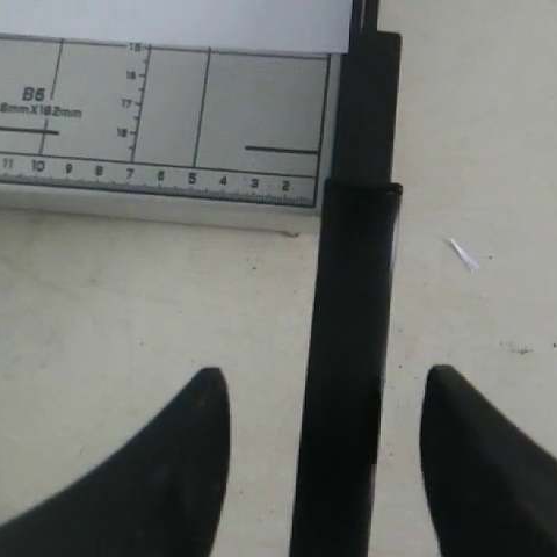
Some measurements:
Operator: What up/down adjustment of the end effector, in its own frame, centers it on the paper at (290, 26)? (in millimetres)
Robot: 76 millimetres up
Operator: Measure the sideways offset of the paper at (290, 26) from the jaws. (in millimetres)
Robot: 11 millimetres left
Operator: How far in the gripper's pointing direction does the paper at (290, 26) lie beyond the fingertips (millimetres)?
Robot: About 108 millimetres
